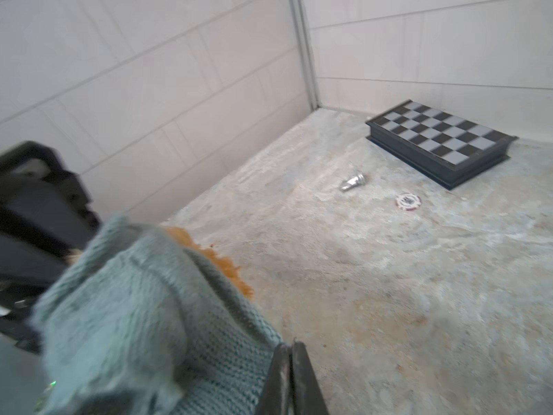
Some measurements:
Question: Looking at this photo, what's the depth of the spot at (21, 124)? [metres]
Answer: 0.484 metres.

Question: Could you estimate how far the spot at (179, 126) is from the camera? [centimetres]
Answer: 63.9 centimetres.

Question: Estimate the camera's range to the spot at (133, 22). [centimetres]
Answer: 52.8 centimetres.

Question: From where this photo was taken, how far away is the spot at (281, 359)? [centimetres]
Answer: 7.8 centimetres.

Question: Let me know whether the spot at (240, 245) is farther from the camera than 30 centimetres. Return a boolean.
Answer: True

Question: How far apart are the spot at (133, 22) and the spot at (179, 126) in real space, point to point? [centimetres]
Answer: 20.2 centimetres.

